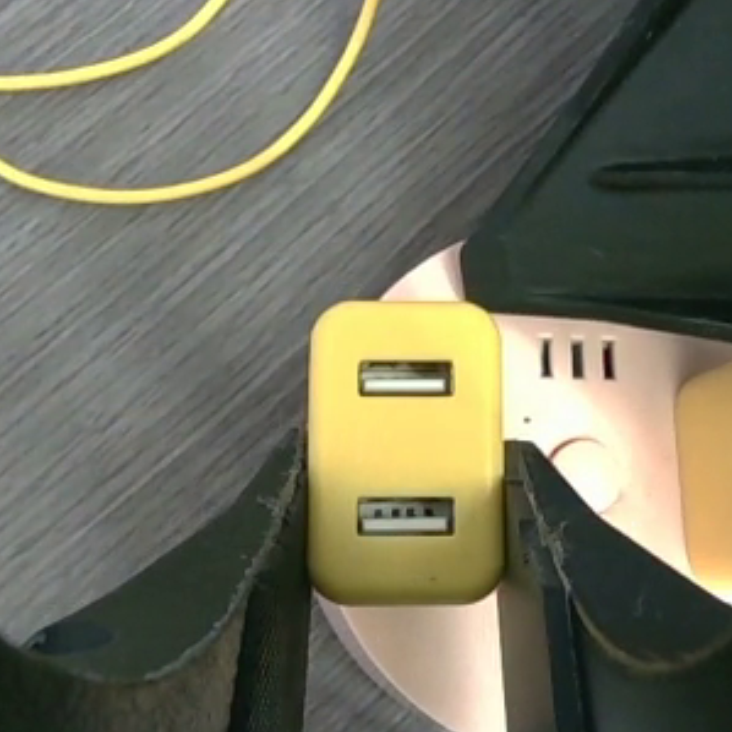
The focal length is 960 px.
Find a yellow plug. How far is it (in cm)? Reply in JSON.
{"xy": [405, 527], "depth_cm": 12.3}
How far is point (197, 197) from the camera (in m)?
0.21
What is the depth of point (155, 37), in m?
0.21
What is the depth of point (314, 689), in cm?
19.9
